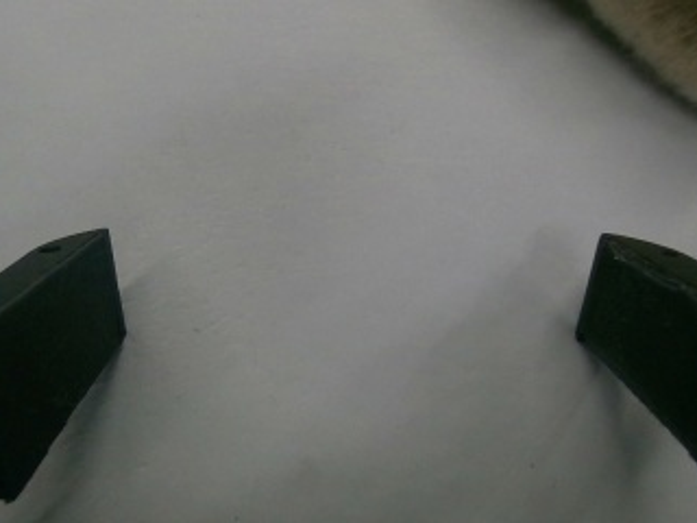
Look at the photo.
Quick one: depth of pixel column 166, row 221? In cm, please.
Answer: Maybe 10.4cm.
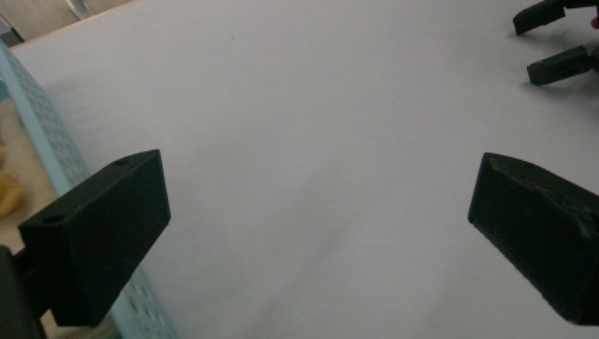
Quick one: depth of pixel column 253, row 288? In cm, please.
Answer: Maybe 18.6cm.
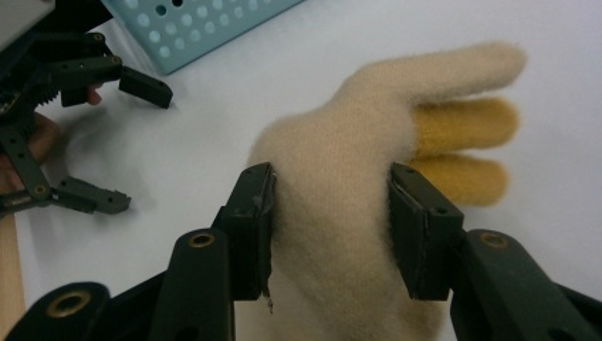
Quick one: depth of pixel column 291, row 225? In cm, please.
Answer: Maybe 9.5cm.
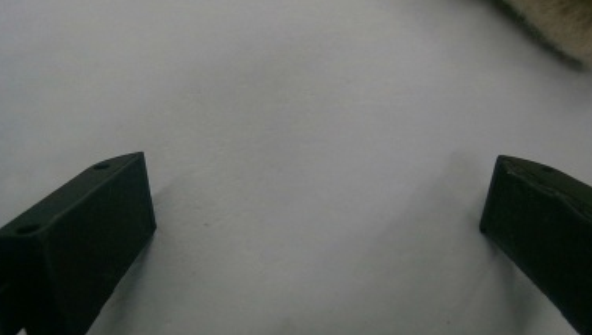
Quick one: depth of pixel column 201, row 329? In cm, please.
Answer: Maybe 8.5cm.
